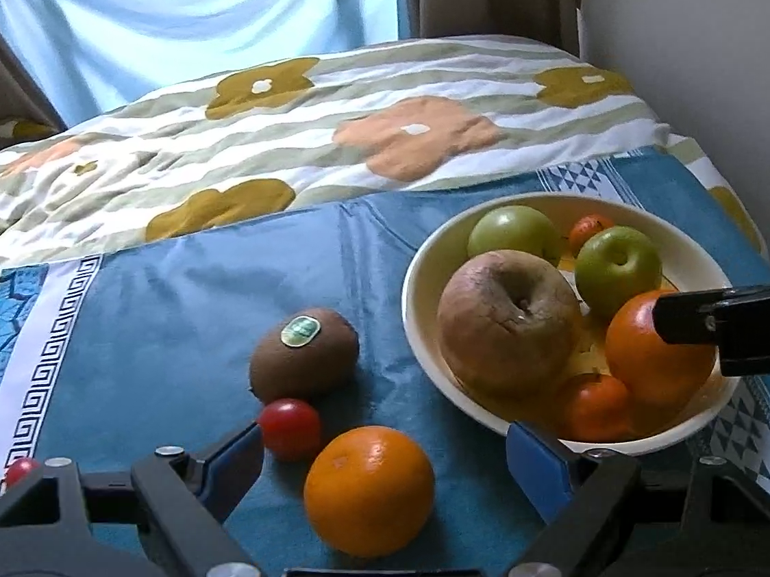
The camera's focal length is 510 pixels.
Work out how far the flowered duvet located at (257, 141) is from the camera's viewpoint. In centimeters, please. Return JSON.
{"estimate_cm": 92.8}
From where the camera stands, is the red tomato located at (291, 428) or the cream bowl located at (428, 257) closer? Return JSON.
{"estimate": "red tomato"}
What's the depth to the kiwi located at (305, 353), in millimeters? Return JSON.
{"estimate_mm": 266}
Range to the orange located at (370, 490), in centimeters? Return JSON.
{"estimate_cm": 19.8}
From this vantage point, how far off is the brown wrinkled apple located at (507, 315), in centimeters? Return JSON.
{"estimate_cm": 22.5}
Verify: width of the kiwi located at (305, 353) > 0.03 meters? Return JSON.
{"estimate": true}
